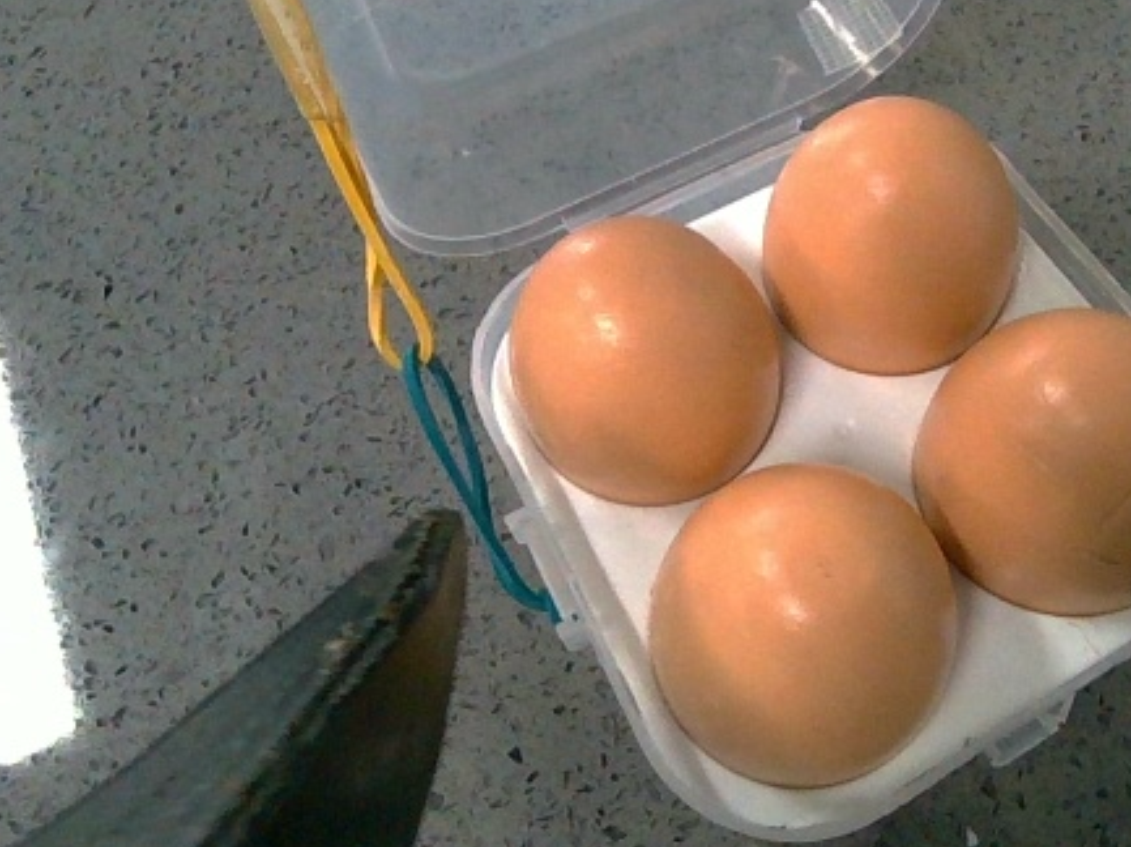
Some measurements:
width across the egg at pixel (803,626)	4.0cm
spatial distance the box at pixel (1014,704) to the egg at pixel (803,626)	3.7cm
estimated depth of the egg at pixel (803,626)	12.7cm
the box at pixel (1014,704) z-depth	14.2cm
